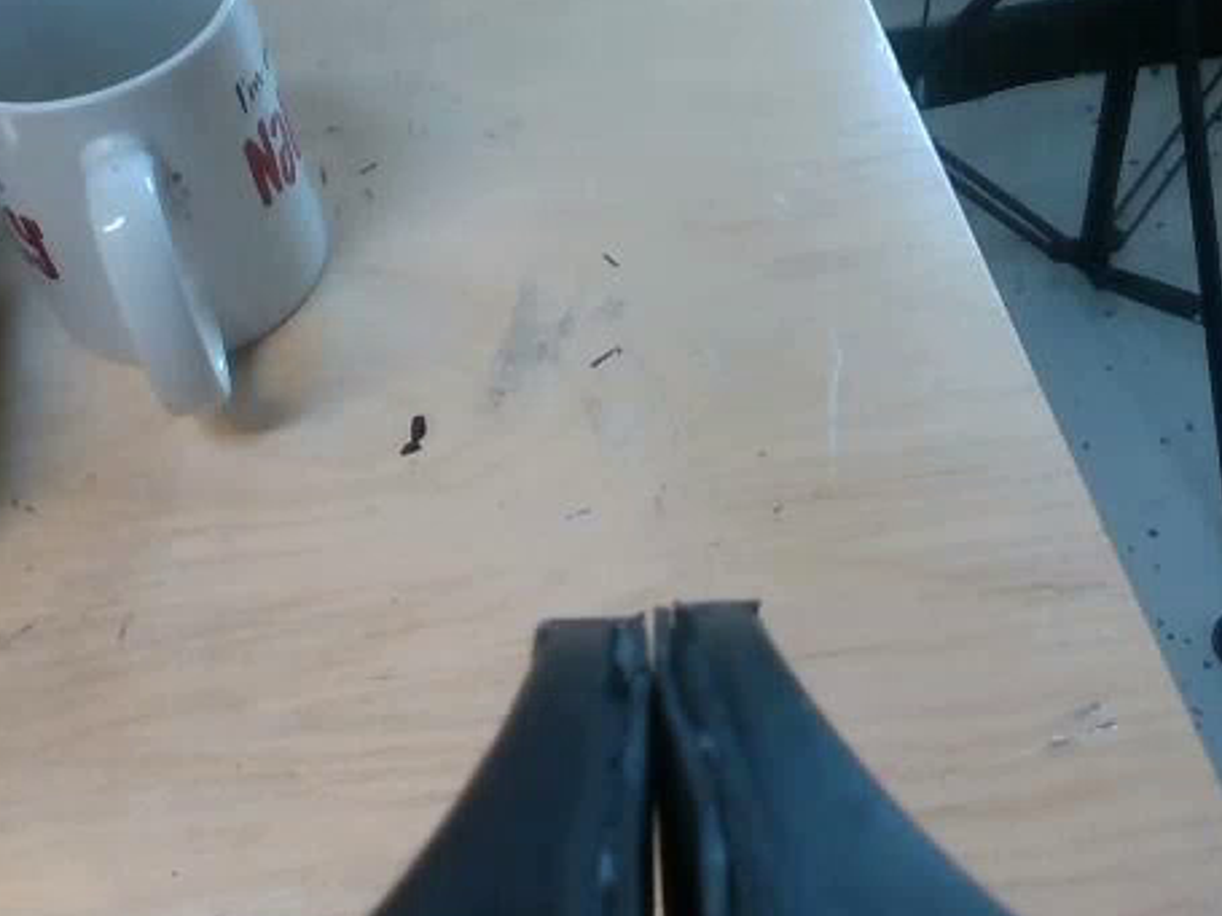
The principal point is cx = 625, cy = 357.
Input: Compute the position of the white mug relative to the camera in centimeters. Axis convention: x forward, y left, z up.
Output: 38.1, 11.3, 2.7
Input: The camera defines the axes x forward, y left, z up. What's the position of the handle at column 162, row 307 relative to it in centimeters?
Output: 38.8, 10.9, 1.2
